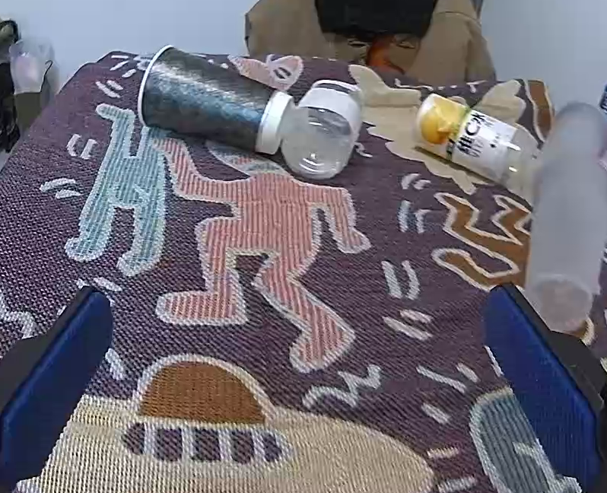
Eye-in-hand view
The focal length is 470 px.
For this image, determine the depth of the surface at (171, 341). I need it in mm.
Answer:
274 mm
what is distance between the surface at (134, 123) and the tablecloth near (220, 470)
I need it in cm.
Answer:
37.0 cm
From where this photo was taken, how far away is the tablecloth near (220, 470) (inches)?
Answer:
8.5 in
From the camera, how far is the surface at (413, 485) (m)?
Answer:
0.223 m
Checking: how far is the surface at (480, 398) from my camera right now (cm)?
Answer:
26.9 cm
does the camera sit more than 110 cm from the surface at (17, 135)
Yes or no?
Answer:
yes
